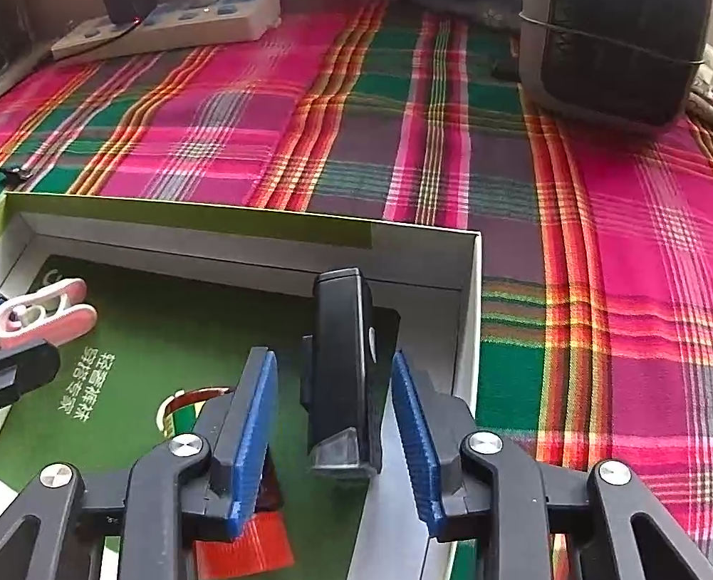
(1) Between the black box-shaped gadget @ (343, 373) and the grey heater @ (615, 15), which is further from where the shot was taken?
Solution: The grey heater is further away.
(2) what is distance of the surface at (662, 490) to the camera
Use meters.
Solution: The camera is 0.122 meters from the surface at (662, 490).
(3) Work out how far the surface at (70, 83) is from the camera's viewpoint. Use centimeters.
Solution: Close to 32.4 centimeters.
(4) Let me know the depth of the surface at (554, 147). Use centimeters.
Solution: I'd estimate 22.5 centimeters.
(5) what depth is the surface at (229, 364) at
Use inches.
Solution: 6.3 inches, roughly.
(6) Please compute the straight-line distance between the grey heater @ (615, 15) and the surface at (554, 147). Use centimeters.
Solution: roughly 8.7 centimeters
